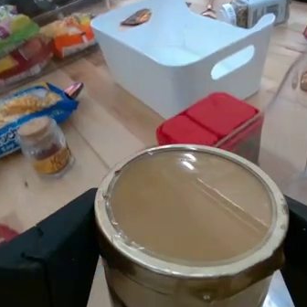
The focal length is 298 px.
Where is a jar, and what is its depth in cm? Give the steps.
Location: (188, 226)
Edge pixels: (99, 230), (286, 230)
Size in pixels = 286 - 99 = 187 px
True size ≈ 5.1 cm
Depth = focal length × true size / size in pixels = 298 × 5.1 / 187 = 8.1 cm
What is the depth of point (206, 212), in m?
0.090
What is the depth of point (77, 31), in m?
0.488
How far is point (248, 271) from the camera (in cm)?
7.3
